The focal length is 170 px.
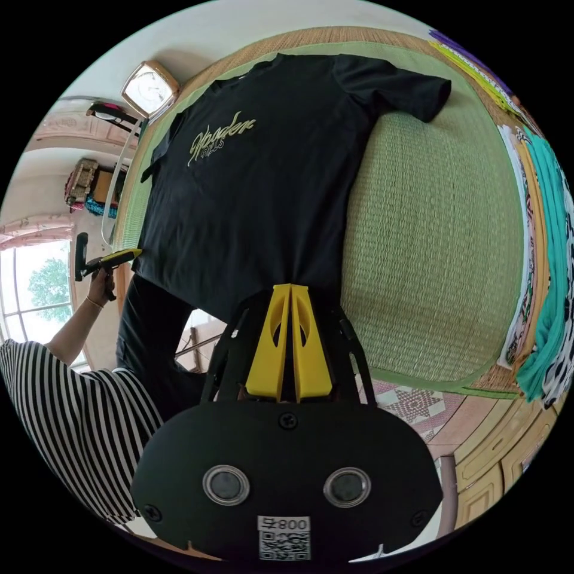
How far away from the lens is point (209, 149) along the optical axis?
0.237 meters

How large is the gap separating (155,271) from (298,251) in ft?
1.187

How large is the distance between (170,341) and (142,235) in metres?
0.328

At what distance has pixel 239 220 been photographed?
0.692 ft

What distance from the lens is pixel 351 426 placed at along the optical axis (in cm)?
4.1

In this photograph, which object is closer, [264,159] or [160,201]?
[264,159]

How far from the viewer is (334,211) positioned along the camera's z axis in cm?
15.9

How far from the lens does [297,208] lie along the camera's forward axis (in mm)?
176

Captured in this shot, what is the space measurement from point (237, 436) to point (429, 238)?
204mm

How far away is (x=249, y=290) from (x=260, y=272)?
2.6 centimetres

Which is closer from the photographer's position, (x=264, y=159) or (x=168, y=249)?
(x=264, y=159)

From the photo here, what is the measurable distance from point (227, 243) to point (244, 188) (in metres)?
0.083

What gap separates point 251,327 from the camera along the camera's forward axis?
8.4cm

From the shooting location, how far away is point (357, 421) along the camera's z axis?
0.042 m

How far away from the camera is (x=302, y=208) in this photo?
17.3cm

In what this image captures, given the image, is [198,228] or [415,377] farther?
[198,228]

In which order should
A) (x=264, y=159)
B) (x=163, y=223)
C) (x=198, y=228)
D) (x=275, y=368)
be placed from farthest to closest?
(x=163, y=223), (x=198, y=228), (x=264, y=159), (x=275, y=368)

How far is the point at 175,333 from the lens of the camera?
409 mm

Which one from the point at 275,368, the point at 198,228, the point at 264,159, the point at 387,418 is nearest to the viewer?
the point at 387,418

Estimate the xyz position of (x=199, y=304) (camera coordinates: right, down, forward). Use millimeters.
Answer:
(-143, 20, 246)

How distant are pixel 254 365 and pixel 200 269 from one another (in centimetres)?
22.4

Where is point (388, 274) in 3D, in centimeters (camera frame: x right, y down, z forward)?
(9.7, -1.6, 14.6)

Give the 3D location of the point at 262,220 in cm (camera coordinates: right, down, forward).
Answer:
(-3.3, -8.7, 19.6)
